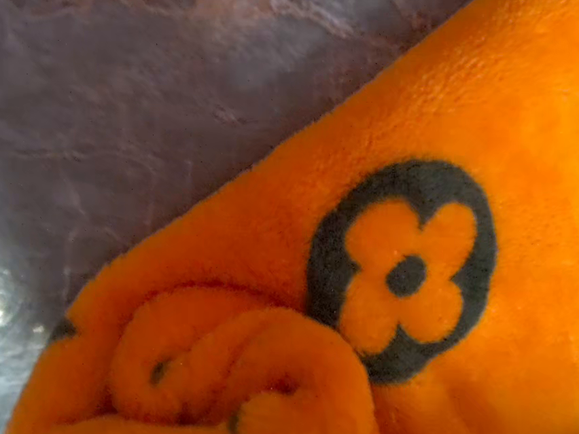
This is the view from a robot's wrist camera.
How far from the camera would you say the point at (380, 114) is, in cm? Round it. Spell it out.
nine centimetres
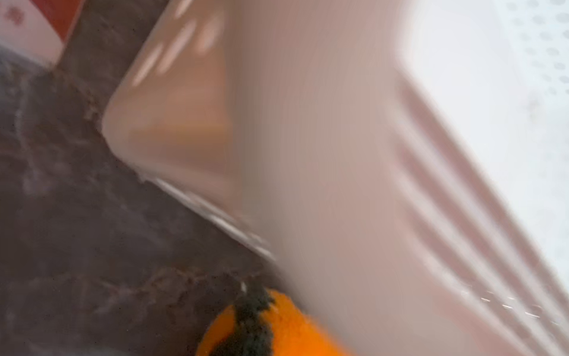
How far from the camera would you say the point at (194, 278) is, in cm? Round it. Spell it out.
eleven centimetres
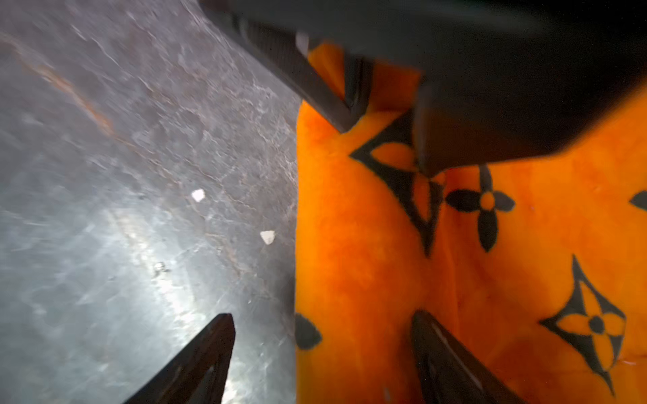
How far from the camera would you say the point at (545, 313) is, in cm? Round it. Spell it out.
fourteen centimetres
